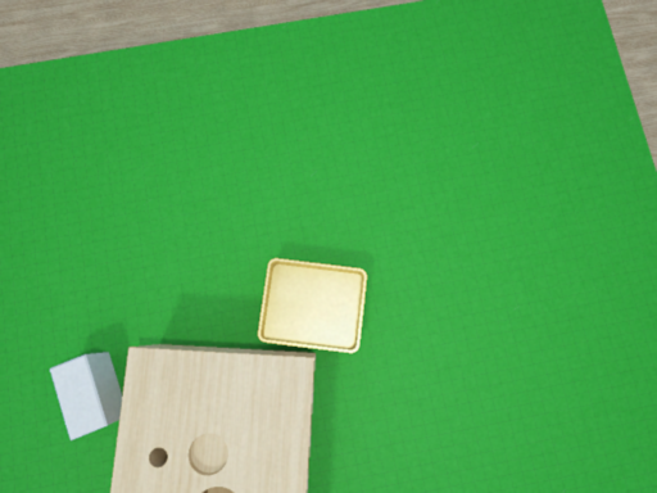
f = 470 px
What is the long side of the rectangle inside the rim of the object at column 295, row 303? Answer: 87 mm
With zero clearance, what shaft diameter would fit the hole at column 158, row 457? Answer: 15 mm
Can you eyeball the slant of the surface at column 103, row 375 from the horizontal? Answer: 90 deg
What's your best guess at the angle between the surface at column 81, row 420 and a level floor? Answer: 0 deg
